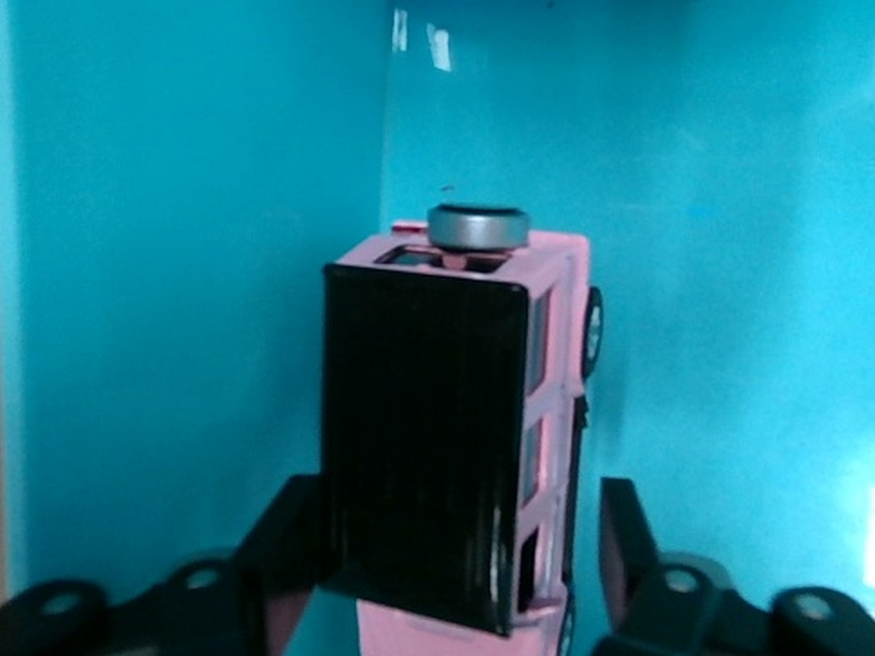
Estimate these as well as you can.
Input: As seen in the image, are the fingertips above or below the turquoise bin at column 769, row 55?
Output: In the image, the fingertips are below the turquoise bin at column 769, row 55.
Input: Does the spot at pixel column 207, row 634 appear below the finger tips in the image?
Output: Yes.
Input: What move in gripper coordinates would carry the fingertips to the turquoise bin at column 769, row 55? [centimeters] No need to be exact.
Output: Right by 7 centimeters; up by 11 centimeters; forward by 1 centimeter.
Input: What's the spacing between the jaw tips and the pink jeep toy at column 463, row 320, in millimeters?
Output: ~68 millimeters.
